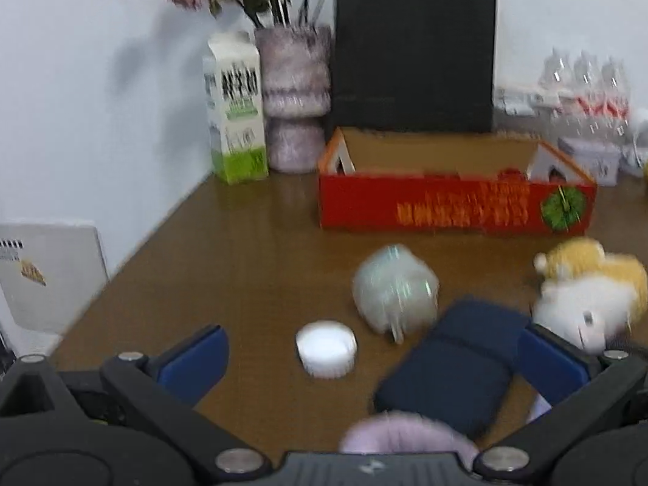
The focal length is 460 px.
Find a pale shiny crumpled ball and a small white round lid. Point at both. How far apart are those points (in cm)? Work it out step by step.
Pale shiny crumpled ball: at (396, 295), depth ≈ 32.3 cm
Small white round lid: at (326, 347), depth ≈ 31.1 cm
Offset across the image ≈ 6.1 cm
Depth offset = 32.3 − 31.1 = 1.2 cm
Total distance = √(offset across the image² + depth offset²) = √(6.1² + 1.2²) = 6.2 cm
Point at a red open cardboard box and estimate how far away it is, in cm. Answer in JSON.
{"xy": [455, 207], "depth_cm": 51.6}
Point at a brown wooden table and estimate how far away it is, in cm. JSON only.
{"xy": [230, 237], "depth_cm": 51.8}
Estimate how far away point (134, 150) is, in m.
0.850
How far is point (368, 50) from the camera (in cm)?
68.3
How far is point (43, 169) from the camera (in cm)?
85.9
